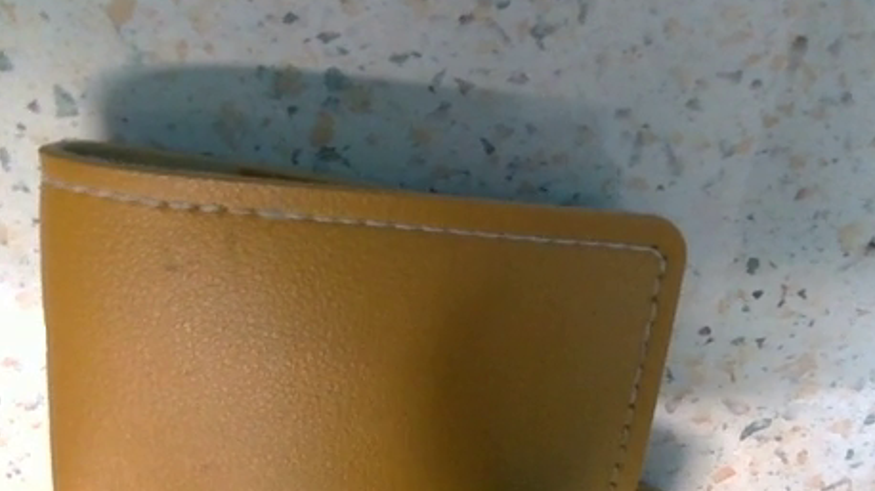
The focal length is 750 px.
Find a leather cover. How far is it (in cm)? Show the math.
Pixel: (316, 377)
Edges: (52, 441), (650, 412)
Size in the image = √((650 - 52)² + (441 - 412)²) = 599 px
Physical size ≈ 7.5 cm
Distance from the camera = focal length × physical size / size in the image = 750 × 7.5 / 599 = 9.4 cm
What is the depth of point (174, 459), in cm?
9.1
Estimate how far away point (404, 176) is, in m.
0.098
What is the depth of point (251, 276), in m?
0.082
